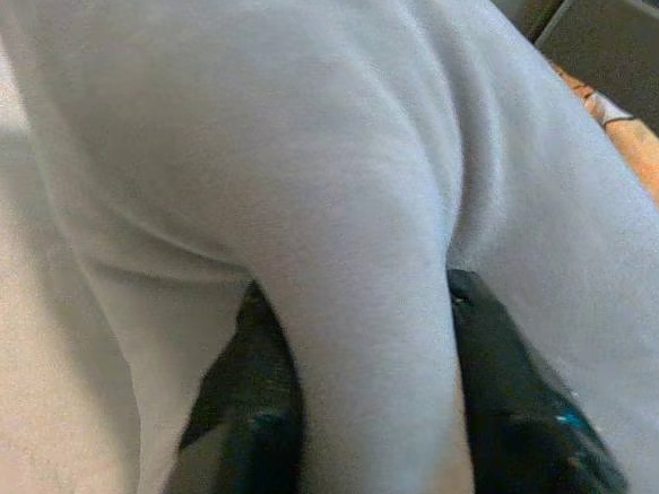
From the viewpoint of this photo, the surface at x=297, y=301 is 6.1 centimeters away.
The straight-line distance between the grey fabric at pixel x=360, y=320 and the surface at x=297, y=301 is 0.9 centimeters.
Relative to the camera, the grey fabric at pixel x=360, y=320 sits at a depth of 5.9 centimeters.
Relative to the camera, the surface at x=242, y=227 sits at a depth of 6.4 centimeters.
